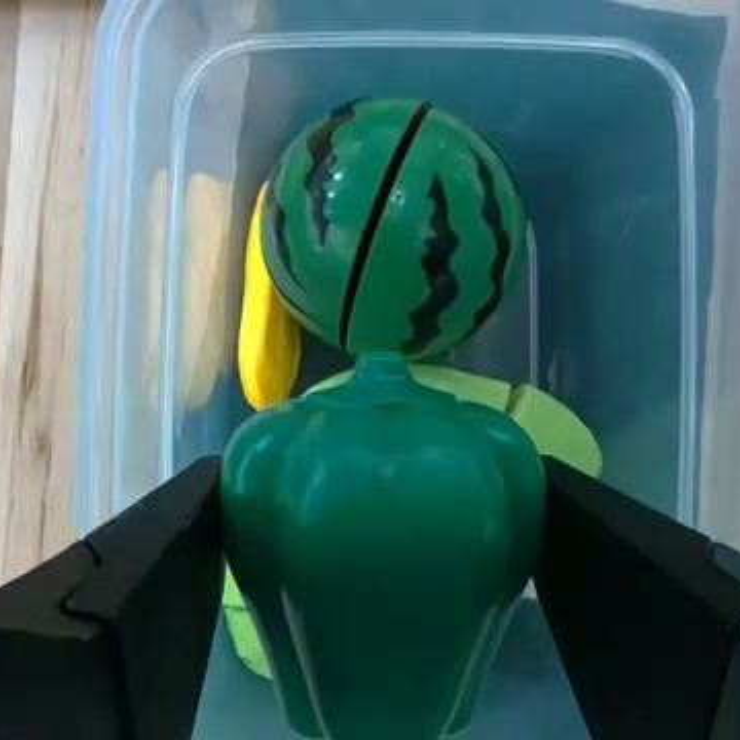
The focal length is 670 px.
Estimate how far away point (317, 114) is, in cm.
15.8
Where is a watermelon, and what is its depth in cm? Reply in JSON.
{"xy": [393, 237], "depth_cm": 13.4}
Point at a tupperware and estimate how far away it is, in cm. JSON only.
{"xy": [640, 101], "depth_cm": 14.3}
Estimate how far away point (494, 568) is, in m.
0.084
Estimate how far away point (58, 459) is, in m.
0.202
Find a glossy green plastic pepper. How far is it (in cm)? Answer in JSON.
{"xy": [385, 490], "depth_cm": 8.3}
